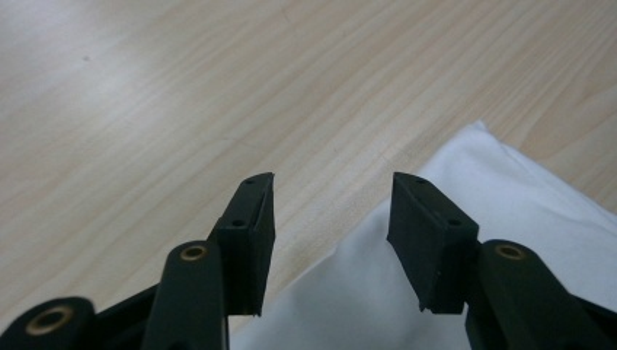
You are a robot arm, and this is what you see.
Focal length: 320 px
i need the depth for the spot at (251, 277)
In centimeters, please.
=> 7.5
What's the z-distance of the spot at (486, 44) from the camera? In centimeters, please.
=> 17.7
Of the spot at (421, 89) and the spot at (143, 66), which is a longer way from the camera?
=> spot at (143, 66)
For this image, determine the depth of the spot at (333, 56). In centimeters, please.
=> 18.4
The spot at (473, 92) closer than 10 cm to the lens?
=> no
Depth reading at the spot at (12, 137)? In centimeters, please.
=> 18.3
